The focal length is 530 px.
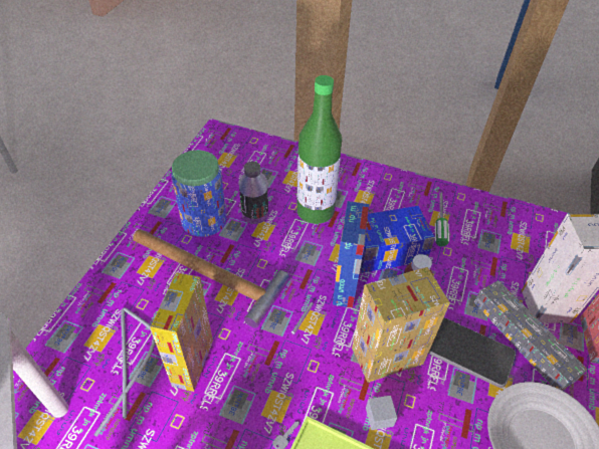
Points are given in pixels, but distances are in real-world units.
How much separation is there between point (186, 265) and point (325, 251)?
0.257 m

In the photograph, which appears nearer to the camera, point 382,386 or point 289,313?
point 382,386

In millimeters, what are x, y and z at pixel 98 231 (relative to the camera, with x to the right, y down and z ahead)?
(-742, 26, 1957)

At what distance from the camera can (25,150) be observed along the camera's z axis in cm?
224.4

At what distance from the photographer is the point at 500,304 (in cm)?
88.0

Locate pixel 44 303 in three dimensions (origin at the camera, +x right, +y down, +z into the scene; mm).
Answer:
(-843, 263, 1747)

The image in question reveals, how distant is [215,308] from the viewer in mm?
908

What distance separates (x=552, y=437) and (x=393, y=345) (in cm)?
27.5

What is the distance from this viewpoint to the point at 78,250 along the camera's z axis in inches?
74.66

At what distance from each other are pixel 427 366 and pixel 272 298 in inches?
10.82

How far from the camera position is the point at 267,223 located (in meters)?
1.039

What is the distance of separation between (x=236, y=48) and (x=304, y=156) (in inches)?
81.85

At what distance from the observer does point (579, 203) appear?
211.0 cm

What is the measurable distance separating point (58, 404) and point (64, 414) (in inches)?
1.30

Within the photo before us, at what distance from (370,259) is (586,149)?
1.839 metres

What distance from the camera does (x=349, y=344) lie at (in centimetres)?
86.9

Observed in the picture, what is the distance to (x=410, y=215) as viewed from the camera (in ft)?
3.171

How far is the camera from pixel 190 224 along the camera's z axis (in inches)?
38.75

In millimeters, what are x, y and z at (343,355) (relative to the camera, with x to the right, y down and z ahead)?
(71, 212, 856)
